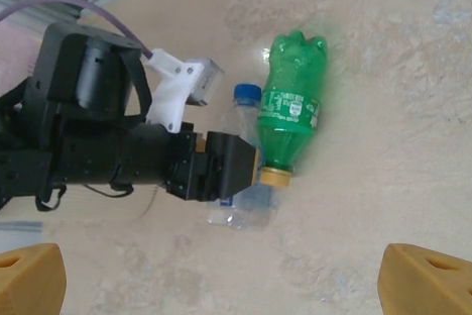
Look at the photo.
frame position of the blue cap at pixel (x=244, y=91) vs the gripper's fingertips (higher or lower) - higher
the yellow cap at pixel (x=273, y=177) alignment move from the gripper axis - 5.2 centimetres right; 16.0 centimetres down
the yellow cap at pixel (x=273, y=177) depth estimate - 39.9 centimetres
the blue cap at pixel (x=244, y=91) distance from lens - 45.4 centimetres
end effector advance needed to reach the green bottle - 30.6 centimetres
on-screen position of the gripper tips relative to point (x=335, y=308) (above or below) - above
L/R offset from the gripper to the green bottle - 7.2 centimetres right
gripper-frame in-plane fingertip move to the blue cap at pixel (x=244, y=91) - 2.5 centimetres right; 10.4 centimetres down
